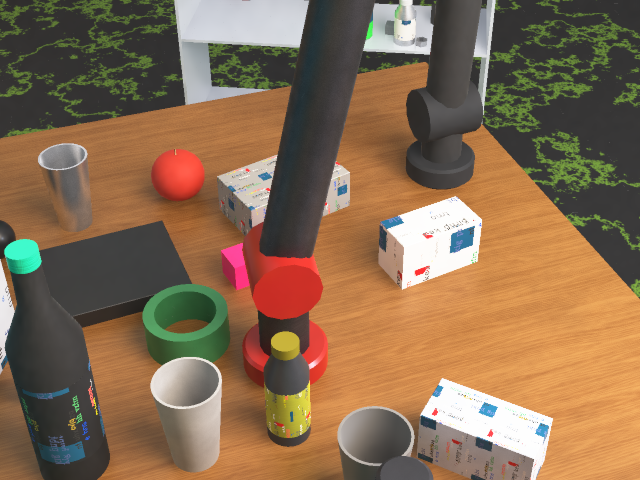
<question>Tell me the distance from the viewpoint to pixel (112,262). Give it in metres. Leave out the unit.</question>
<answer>1.32</answer>
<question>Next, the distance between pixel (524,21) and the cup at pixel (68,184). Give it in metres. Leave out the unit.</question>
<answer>2.68</answer>
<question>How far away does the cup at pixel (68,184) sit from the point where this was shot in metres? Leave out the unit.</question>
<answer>1.35</answer>
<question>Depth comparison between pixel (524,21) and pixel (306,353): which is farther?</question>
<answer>pixel (524,21)</answer>
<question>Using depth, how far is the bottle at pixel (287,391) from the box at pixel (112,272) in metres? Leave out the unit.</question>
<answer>0.37</answer>
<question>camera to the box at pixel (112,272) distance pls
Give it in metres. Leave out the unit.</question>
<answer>1.30</answer>
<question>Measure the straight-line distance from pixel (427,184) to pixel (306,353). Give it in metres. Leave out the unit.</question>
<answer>0.42</answer>
